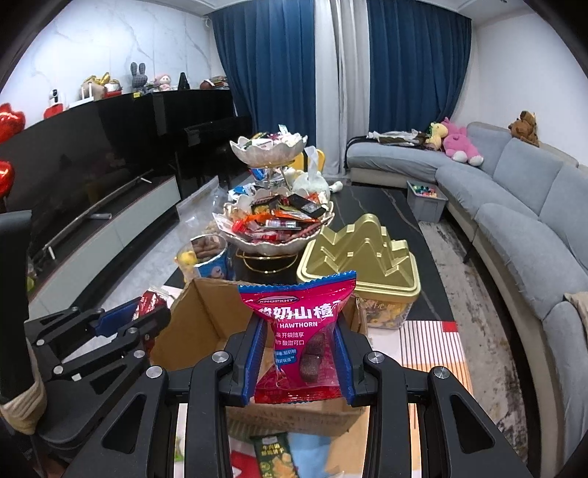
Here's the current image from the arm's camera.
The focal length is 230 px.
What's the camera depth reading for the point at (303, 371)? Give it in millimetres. About 99 millimetres.
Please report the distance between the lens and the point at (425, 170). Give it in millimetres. About 1500 millimetres.
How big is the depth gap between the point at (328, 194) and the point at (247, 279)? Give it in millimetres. About 88 millimetres.
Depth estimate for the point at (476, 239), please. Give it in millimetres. About 958 millimetres.
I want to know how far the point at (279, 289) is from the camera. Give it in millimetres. About 107 millimetres.
